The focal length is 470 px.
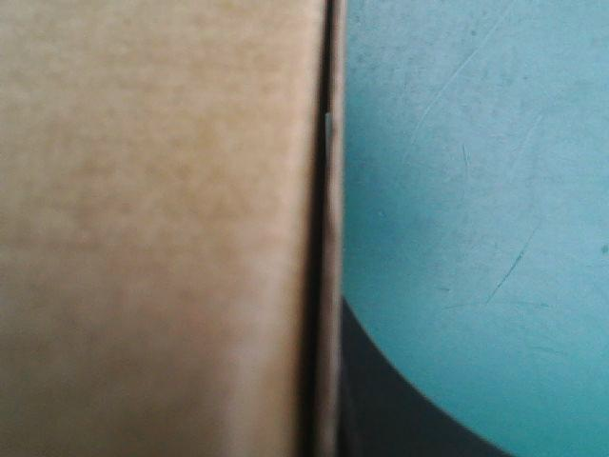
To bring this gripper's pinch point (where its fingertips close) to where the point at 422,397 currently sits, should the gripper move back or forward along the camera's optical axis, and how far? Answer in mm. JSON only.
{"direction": "back", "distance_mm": 47}

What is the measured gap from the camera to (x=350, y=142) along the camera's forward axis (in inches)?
8.73

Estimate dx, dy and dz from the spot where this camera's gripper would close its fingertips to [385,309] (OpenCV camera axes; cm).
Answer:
(3.9, 1.9, 10.8)

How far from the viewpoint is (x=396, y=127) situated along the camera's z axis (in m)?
0.218

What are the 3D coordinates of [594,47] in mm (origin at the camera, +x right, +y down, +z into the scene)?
(125, -68, 204)

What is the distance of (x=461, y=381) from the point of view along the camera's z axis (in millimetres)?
232

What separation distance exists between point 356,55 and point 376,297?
0.378 ft

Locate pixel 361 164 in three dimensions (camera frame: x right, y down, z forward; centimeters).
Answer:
(2.7, -2.0, 22.3)

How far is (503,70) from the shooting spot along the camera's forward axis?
210 millimetres

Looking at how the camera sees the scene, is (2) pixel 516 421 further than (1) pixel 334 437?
Yes

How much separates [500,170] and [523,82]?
0.040m

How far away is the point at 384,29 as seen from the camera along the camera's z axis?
0.214 m

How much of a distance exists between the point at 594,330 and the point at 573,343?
11 mm

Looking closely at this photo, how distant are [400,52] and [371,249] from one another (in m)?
0.092

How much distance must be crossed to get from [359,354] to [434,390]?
16.7 cm

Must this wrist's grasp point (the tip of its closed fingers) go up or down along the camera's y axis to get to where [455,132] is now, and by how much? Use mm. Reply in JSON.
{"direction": "up", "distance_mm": 66}

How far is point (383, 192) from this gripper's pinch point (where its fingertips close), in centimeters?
11.4

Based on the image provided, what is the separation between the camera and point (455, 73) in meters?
0.212

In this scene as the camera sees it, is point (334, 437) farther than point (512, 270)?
No

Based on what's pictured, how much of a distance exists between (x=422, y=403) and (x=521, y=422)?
7.61 inches

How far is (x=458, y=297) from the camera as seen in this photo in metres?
0.226

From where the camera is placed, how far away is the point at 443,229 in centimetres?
22.2

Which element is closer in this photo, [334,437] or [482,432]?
[334,437]

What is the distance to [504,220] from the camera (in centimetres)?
21.8

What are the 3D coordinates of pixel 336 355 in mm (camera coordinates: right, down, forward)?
(6, 28, 89)
